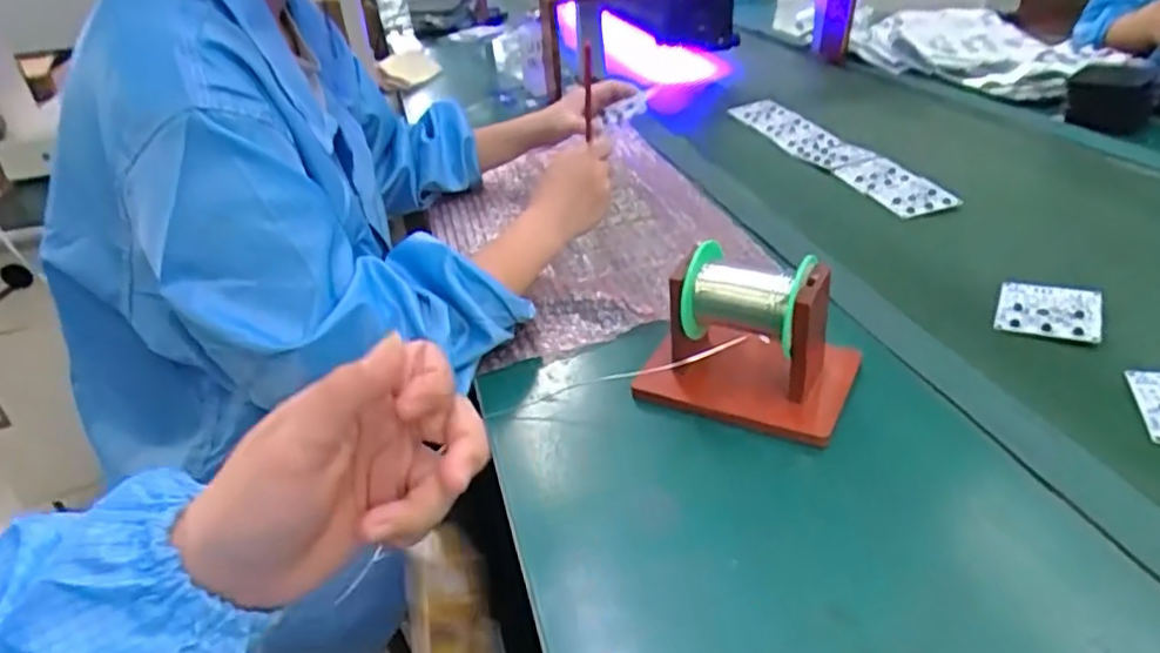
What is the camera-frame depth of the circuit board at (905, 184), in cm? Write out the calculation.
Edges: (833, 171), (962, 203)
Real size across the view ≈ 14.5 cm
Apparent size = sqrt((962 - 833)^2 + (203 - 171)^2) = 133 px
Focal length ≈ 720 px
Distance from the camera = focal length * real size / apparent size = 720 * 14.5 / 133 = 78.5 cm
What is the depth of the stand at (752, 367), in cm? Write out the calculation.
Edges: (670, 313), (861, 364)
Real size across the view ≈ 13.3 cm
Apparent size = sqrt((861 - 670)^2 + (364 - 313)^2) = 198 px
Distance from the camera = focal length * real size / apparent size = 720 * 13.3 / 198 = 48.4 cm
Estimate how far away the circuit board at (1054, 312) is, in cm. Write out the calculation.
Edges: (996, 305), (1102, 319)
Real size across the view ≈ 8.3 cm
Apparent size = sqrt((1102 - 996)^2 + (319 - 305)^2) = 107 px
Distance from the camera = focal length * real size / apparent size = 720 * 8.3 / 107 = 55.9 cm
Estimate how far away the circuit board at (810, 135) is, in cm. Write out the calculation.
Edges: (727, 111), (875, 156)
Real size across the view ≈ 20.2 cm
Apparent size = sqrt((875 - 727)^2 + (156 - 111)^2) = 155 px
Distance from the camera = focal length * real size / apparent size = 720 * 20.2 / 155 = 93.8 cm
